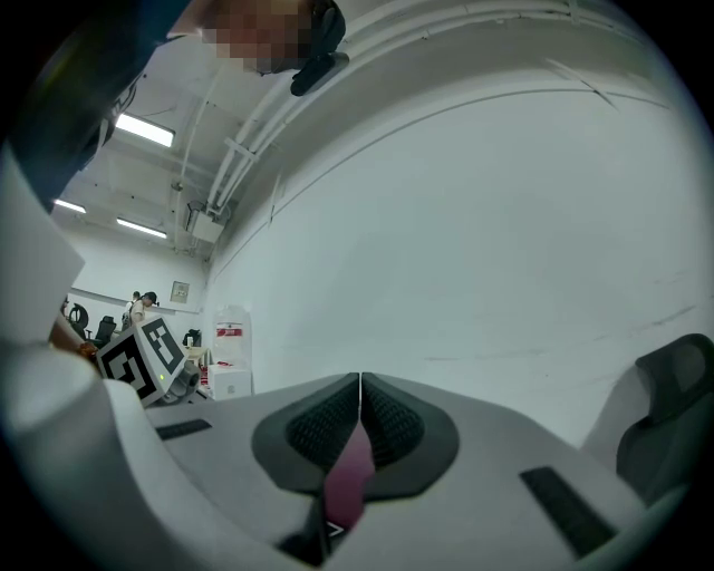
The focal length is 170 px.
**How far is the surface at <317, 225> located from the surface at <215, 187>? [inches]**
about 74.3 inches

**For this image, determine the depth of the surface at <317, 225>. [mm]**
about 896 millimetres

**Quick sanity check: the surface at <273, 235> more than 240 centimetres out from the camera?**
no

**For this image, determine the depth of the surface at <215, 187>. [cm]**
about 151.2 centimetres

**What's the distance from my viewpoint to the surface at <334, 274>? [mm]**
about 737 millimetres

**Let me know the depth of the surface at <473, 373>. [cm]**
about 36.6 centimetres

